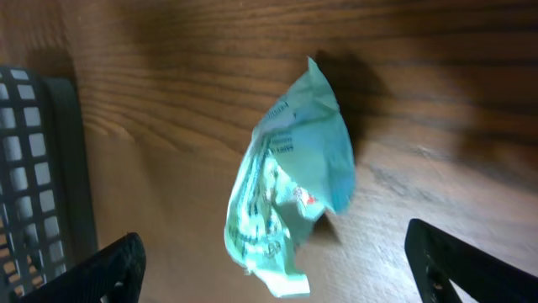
<question>Report the distance the green packet lies ahead of the fingertips along the gripper's heading. A rough figure will do. Spell it out.</question>
<answer>Two centimetres</answer>
<question>Is the gripper lined up with the green packet to within 3.2 centimetres? Return a boolean.</question>
<answer>True</answer>
